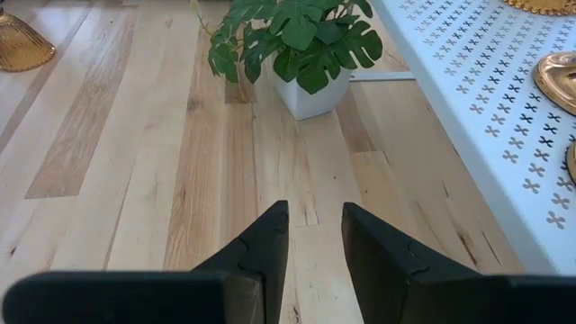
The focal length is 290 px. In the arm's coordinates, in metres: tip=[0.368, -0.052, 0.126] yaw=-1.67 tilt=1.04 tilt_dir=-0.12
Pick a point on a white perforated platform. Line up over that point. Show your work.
White perforated platform: at (472, 43)
Spot straight below the gripper: (295, 307)
Error right in the picture ~ 0.111 m
Error up in the picture ~ 0.130 m
Picture right, in the arm's axes = (cos(yaw), sin(yaw)) = (cos(-1.67), sin(-1.67)) = (-0.099, -0.995)
Picture up, in the arm's axes = (-sin(yaw), cos(yaw)) = (0.995, -0.099)
Move = error right * picture right + error up * picture up = 0.111 * (-0.099, -0.995) + 0.130 * (0.995, -0.099) = (0.118, -0.123) m
Target = tip + move = (0.368, -0.052) + (0.118, -0.123) = (0.486, -0.175) m
Length of the move = sqrt(0.118**2 + (-0.123)**2) = 0.170 m
Lined up to begin with (within 0.02 m)? 0.170 >= 0.02, so no
